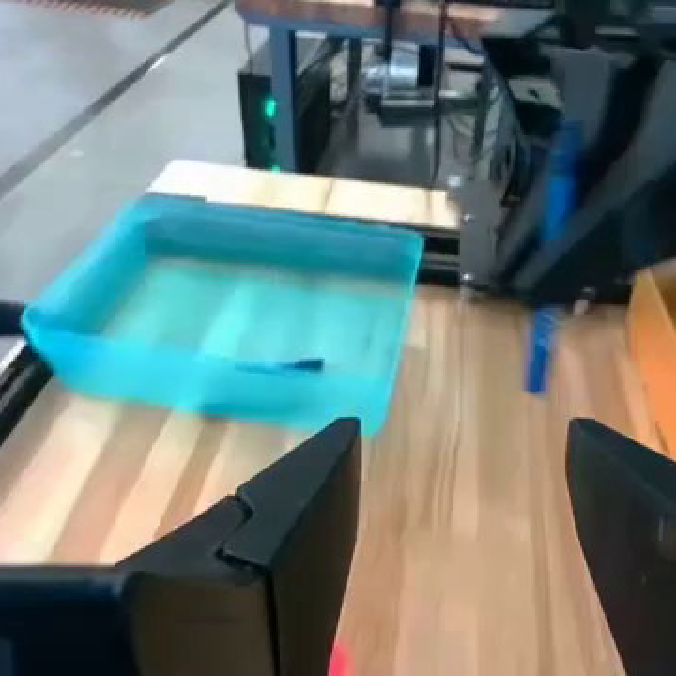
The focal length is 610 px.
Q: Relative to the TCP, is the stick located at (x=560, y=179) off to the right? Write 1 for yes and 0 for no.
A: 1
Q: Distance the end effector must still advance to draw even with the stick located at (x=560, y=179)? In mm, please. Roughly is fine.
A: I'd say 98 millimetres.
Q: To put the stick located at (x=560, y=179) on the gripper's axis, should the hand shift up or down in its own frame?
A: Shift up.
